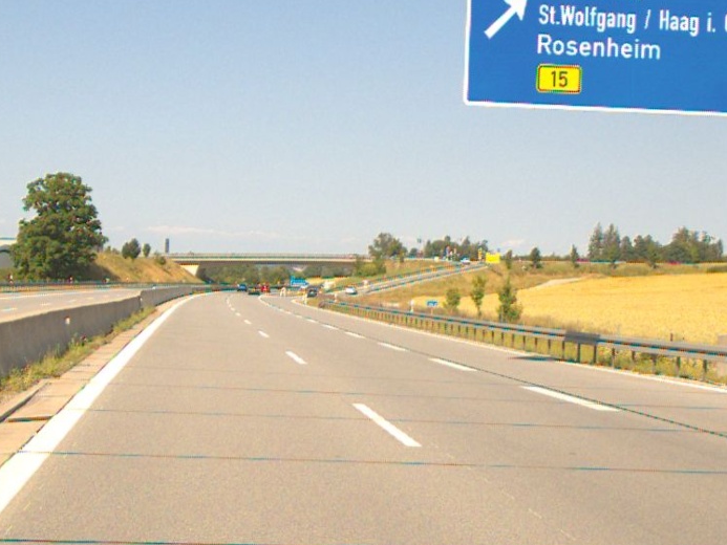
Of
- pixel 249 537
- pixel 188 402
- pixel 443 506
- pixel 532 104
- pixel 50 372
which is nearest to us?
pixel 249 537

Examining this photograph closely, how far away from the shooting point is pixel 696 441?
18.7 metres

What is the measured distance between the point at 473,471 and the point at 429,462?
624 mm

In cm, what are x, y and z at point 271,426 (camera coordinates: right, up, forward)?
(-101, -160, 1851)

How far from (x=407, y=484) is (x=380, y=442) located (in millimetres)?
3589

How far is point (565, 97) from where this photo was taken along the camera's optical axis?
40.1m

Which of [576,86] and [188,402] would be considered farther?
[576,86]

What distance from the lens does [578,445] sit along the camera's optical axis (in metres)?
17.5

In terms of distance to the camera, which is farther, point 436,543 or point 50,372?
point 50,372

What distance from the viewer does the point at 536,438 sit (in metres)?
18.2

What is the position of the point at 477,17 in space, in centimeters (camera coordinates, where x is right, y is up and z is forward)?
(266, 571, 3992)

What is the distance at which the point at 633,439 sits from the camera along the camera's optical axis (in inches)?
730

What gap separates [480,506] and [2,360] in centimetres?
1321

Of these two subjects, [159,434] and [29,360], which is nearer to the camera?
[159,434]

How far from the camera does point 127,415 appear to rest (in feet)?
63.4

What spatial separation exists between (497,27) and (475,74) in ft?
3.80

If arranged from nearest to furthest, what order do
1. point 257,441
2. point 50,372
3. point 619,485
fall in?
point 619,485, point 257,441, point 50,372

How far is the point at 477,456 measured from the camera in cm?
1583

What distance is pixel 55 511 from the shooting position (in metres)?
11.1

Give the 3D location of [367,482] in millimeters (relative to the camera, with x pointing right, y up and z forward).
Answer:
(26, -1570, 13269)

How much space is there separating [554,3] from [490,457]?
84.1 ft

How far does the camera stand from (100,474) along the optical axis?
13.4 m

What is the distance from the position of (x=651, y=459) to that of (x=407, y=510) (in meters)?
5.13
